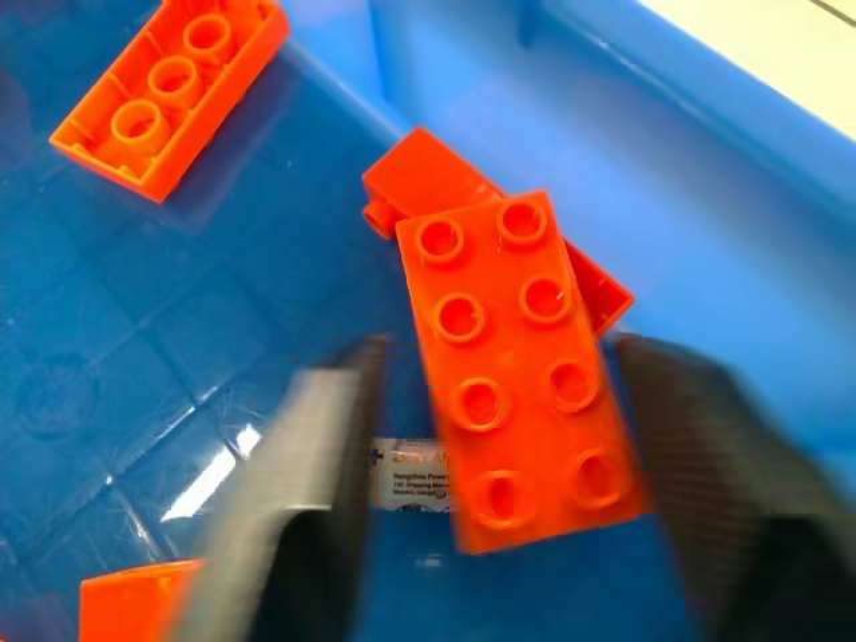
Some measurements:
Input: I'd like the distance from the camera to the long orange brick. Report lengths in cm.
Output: ~9.3cm.
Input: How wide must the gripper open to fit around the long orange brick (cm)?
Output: ~3.0cm.
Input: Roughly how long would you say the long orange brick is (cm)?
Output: ~6.1cm.
